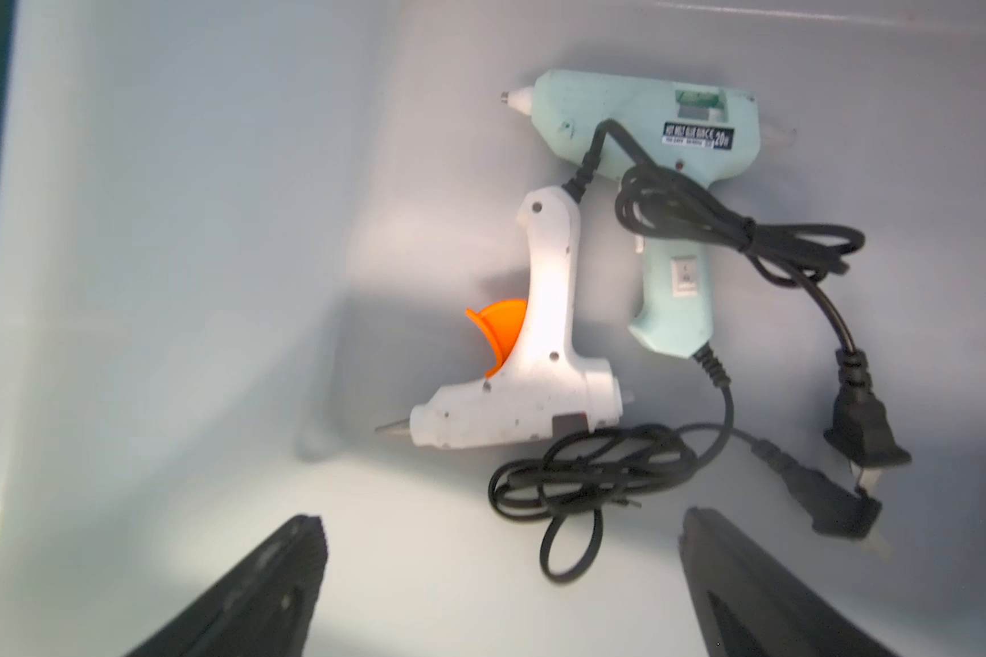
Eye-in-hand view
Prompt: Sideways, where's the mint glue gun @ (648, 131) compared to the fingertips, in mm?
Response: right: 58

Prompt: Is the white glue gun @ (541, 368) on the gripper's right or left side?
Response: right

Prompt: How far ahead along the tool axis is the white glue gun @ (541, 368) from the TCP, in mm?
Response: 91

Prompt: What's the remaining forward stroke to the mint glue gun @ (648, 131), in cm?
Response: 11.6

